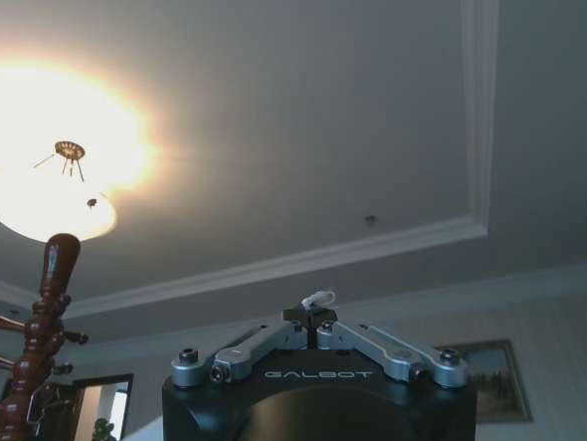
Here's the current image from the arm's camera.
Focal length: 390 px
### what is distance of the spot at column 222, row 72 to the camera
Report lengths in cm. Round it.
165cm

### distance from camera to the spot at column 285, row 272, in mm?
3167mm

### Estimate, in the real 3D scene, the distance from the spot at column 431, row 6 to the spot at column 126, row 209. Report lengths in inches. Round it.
80in

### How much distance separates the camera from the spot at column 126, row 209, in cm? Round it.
249cm

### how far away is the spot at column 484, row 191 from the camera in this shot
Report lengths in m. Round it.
2.33m

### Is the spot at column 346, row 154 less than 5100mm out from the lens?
Yes

